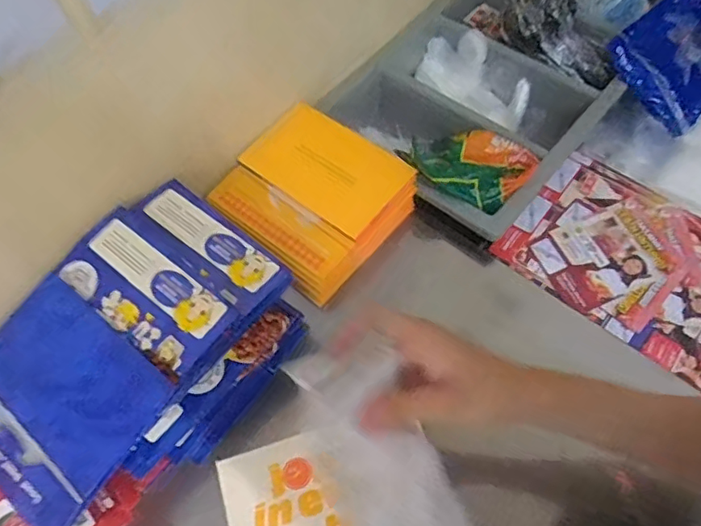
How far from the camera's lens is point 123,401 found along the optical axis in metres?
0.463

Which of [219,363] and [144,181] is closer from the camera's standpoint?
[219,363]

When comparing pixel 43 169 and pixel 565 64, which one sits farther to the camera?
pixel 565 64

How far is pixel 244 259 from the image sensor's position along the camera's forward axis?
51.7cm

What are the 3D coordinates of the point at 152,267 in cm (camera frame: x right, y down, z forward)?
(-17.7, 0.4, 50.4)

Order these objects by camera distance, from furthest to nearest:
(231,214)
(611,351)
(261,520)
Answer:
(231,214), (611,351), (261,520)

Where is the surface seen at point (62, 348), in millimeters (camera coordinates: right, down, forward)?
(-250, 74, 494)

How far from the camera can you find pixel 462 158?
1.985ft

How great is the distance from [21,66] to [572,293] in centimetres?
54.3

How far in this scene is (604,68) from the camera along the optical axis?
0.677 metres

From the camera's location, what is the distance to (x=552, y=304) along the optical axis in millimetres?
575

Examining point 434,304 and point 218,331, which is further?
point 434,304

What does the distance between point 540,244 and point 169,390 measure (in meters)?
0.420

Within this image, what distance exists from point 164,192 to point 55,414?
0.224 metres

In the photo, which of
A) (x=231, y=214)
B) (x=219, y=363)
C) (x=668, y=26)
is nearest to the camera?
(x=219, y=363)

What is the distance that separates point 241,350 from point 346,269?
0.462ft

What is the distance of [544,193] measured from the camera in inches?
26.49

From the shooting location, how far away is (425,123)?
70.6 centimetres

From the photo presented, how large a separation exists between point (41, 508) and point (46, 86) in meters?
0.331

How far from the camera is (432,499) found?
13.78 inches

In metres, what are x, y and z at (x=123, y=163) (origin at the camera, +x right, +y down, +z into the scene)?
(-0.213, -0.094, 0.533)

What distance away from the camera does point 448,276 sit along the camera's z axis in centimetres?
60.4

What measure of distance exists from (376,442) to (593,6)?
642 mm
